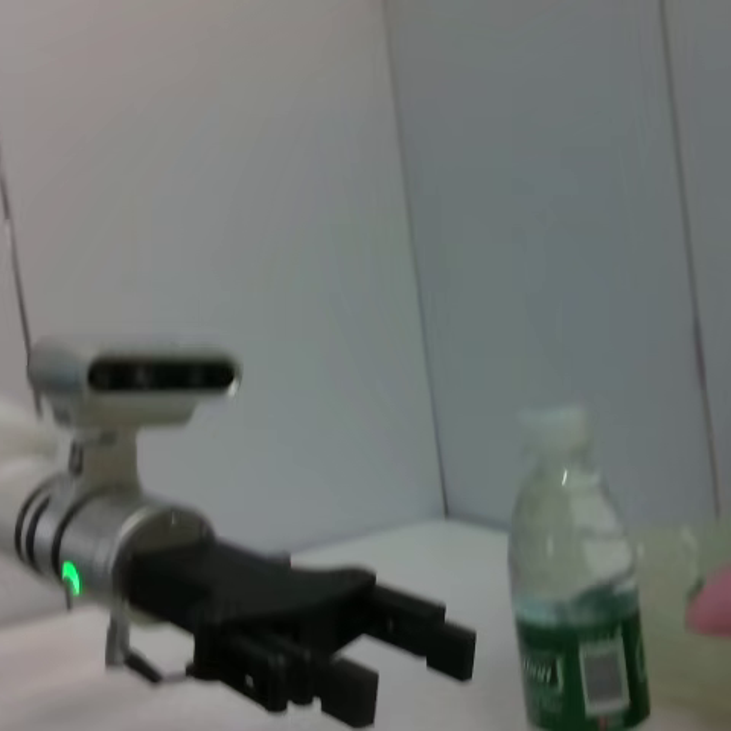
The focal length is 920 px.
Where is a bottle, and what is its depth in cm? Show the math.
Location: (580, 611)
Edge pixels: (510, 576), (638, 564)
Span in pixels = sqrt((638 - 510)**2 + (576 - 564)**2) = 129 px
Actual span ~ 6.0 cm
Distance = focal length * actual span / span in pixels = 920 * 6.0 / 129 = 42.8 cm
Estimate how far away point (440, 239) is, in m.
0.977
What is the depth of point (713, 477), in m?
0.699
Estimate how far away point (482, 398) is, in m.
0.949
